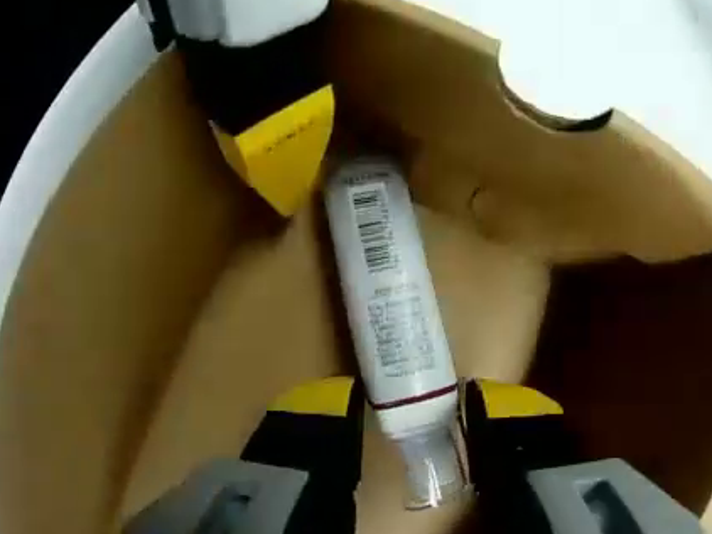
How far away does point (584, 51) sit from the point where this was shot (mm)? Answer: 171
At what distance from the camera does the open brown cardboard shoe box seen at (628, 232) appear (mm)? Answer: 83
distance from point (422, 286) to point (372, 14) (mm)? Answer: 83
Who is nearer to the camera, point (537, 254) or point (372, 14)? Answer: point (372, 14)
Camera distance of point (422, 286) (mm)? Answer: 115
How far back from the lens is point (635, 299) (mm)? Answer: 98
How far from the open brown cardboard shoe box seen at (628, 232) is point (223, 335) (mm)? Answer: 151
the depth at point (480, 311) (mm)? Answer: 138
